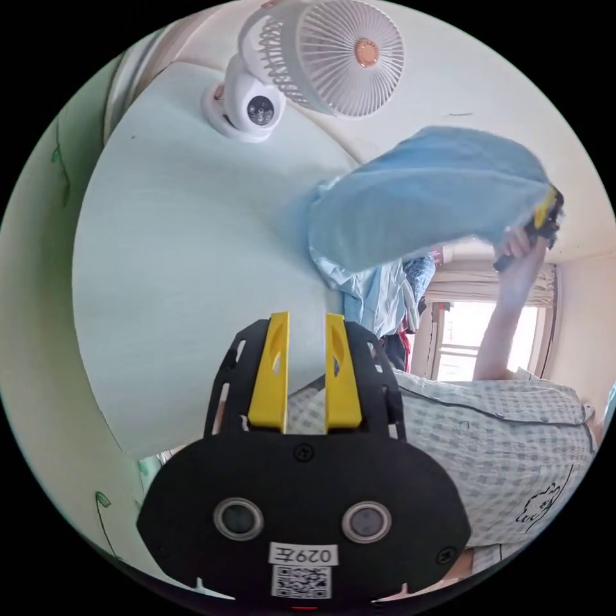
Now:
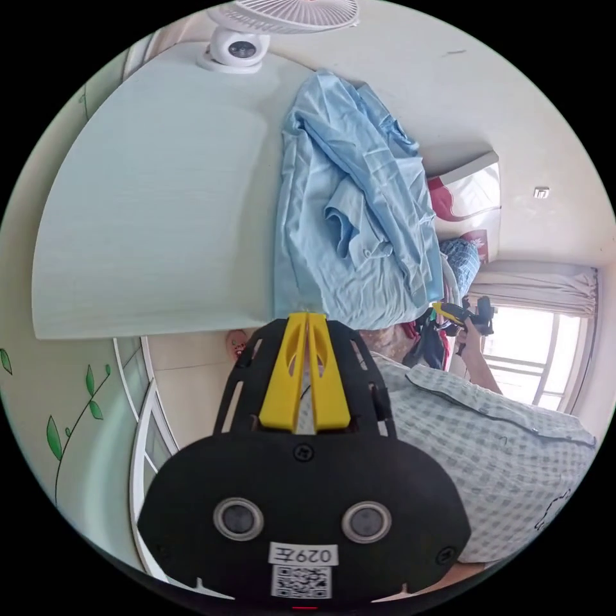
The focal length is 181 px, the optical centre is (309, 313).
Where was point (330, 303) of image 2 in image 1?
hidden
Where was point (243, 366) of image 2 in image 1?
on the gripper
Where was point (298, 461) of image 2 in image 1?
on the gripper
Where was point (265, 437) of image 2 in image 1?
on the gripper
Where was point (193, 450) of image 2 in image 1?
on the gripper
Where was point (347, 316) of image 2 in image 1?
hidden
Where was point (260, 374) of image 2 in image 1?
on the gripper
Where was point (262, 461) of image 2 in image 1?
on the gripper
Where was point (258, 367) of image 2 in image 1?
on the gripper
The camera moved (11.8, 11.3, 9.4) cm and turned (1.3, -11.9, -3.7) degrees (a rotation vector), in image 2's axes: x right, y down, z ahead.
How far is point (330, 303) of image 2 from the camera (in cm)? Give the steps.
Same point in image 1: hidden, so can't triangulate
Depth ≈ 24.7 cm
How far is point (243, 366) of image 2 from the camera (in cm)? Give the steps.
Same point in image 1: it moves with the camera, so can't triangulate
Depth ≈ 7.9 cm
